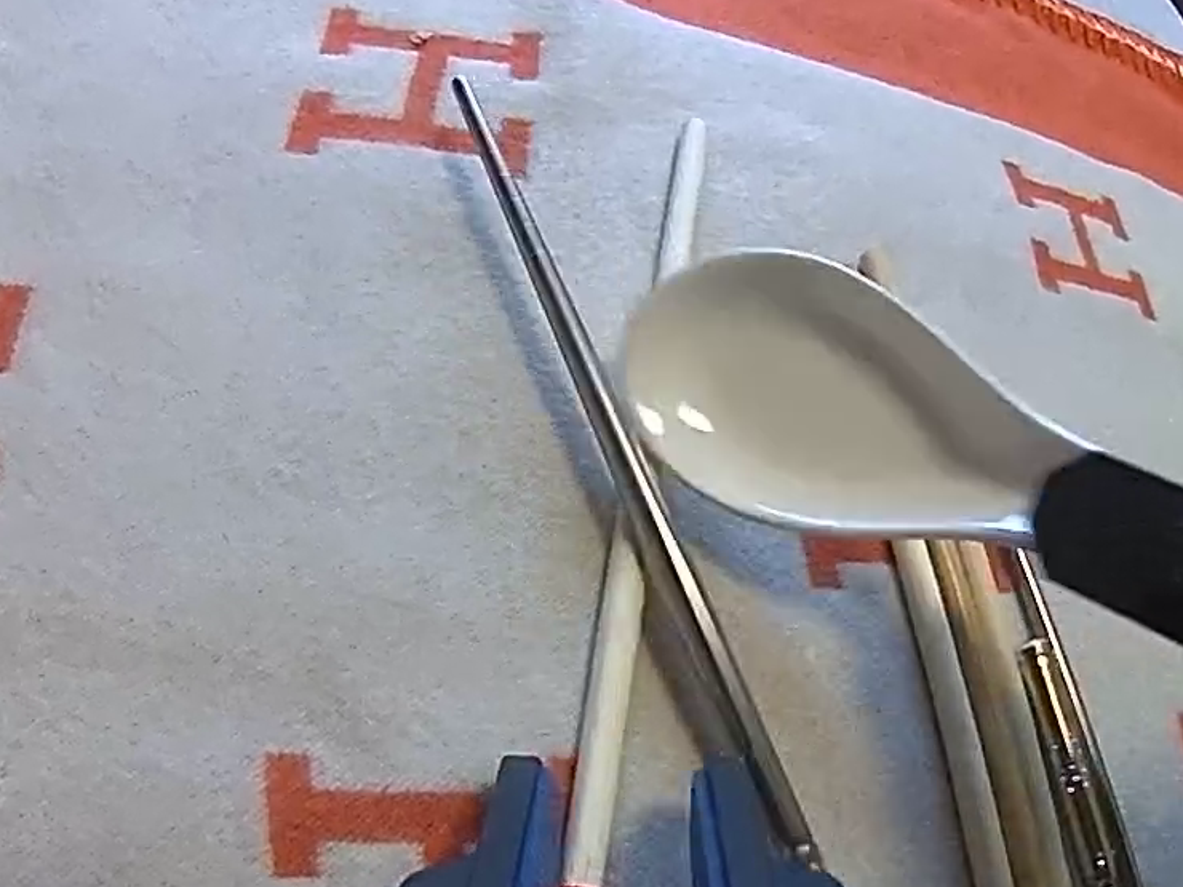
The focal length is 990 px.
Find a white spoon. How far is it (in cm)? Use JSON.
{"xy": [798, 393], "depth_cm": 14.4}
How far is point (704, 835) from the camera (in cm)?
10.4
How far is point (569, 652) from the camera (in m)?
0.143
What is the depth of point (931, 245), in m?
0.213
